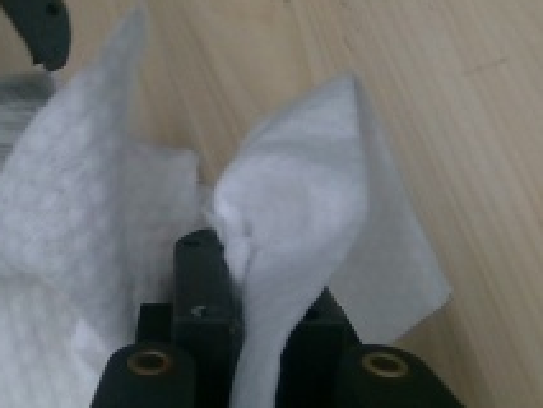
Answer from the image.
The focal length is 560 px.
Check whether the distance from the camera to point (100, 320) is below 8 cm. nope
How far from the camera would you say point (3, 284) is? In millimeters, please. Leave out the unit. 106
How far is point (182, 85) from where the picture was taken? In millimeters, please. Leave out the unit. 244
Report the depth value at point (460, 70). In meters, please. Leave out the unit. 0.246
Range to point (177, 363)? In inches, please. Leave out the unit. 2.8
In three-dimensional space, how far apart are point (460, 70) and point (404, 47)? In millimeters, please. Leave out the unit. 24
